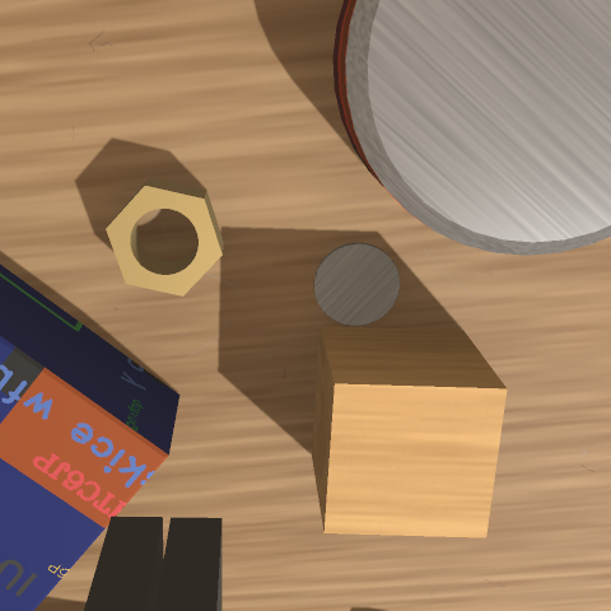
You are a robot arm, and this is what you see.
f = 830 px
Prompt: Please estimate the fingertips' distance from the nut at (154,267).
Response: About 4.5 inches.

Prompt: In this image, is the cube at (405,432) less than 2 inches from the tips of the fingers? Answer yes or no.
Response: No.

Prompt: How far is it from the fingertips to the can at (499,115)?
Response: The fingertips are 4.7 inches from the can at (499,115).

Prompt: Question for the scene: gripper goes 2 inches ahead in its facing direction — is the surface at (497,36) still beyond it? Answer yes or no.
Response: Yes.

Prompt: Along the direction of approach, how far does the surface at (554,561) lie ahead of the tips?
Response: Roughly 4.9 inches ahead of the tips.

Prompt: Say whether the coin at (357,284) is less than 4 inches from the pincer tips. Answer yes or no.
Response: No.

